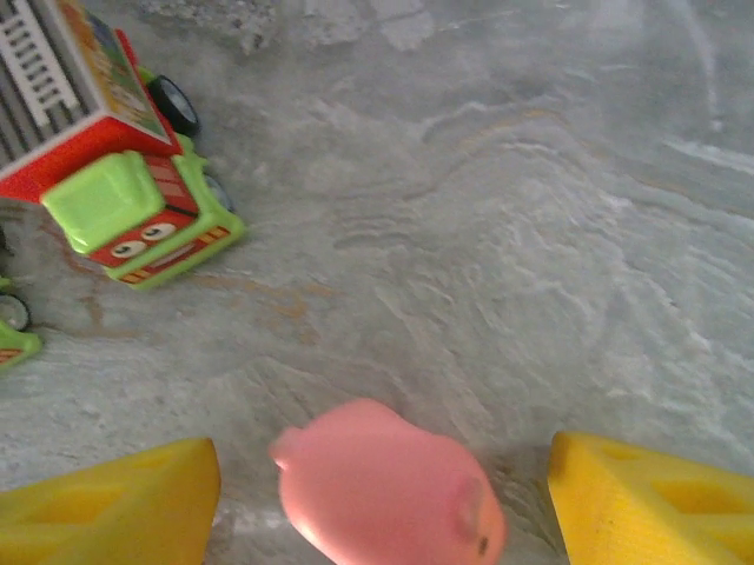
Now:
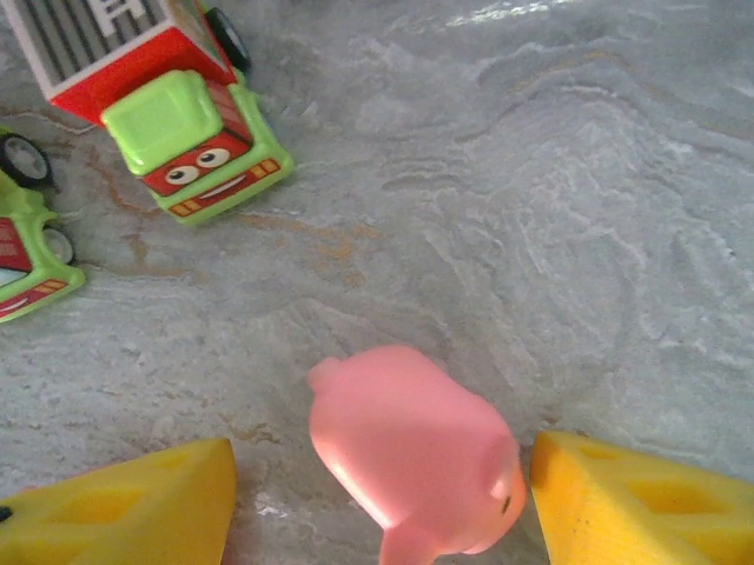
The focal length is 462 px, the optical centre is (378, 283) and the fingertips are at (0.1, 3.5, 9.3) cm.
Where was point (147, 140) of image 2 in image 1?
[88, 221]
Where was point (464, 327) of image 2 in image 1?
[418, 382]
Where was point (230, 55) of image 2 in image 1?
[174, 124]
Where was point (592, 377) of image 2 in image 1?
[544, 427]
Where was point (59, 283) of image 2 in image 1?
[13, 351]
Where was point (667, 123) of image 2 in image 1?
[606, 178]
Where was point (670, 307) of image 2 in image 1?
[617, 357]
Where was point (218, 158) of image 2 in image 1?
[163, 231]
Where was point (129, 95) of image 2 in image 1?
[68, 178]
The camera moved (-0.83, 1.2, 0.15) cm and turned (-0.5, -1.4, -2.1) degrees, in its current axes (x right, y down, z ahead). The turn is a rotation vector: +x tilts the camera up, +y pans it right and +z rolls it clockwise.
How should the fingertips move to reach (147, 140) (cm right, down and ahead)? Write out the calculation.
In image 1: (88, 221)
Lens distortion: small
Without the rotation = (88, 221) rotated by (0.5, 1.4, 2.1) degrees = (106, 208)
Shift in y = 208 - 140 = 68 px
Pixels from centre = 208 - 283 = -75 px
Depth = (focal length * move down - pixels from centre * move ahead) / shift = (462 * 1.2 - (-75) * 0.15) / 68 = (554.4 - (-11.25)) / 68 = 565.65 / 68 = 8.3 cm
Right of the camera = (x - centre x) * depth / focal length = (147 - 378) * 8.3 / 462 = -4.2 cm
Down from the camera = (y - centre y) * depth / focal length = (140 - 283) * 8.3 / 462 = -2.6 cm
From the fingertips = (right, down, depth) - fingertips = (-4.2, -2.6, 8.3) - (0.1, 3.5, 9.3) = (-4.3, -6.1, -1.0) cm
If I closed now, would that point be between the fingertips? no
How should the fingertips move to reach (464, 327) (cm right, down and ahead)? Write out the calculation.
In image 1: (418, 382)
Lens distortion: small
Without the rotation = (418, 382) rotated by (0.5, 1.4, 2.1) degrees = (426, 380)
Shift in y = 380 - 327 = 53 px
Pixels from centre = 380 - 283 = 97 px
Depth = (focal length * move down - pixels from centre * move ahead) / shift = (462 * 1.2 - 97 * 0.15) / 53 = (554.4 - 14.55) / 53 = 539.85 / 53 = 10.2 cm
Right of the camera = (x - centre x) * depth / focal length = (464 - 378) * 10.2 / 462 = 1.9 cm
Down from the camera = (y - centre y) * depth / focal length = (327 - 283) * 10.2 / 462 = 1.0 cm
From the fingertips = (right, down, depth) - fingertips = (1.9, 1.0, 10.2) - (0.1, 3.5, 9.3) = (1.8, -2.5, 0.9) cm
If I closed now, would that point be between the fingertips? no
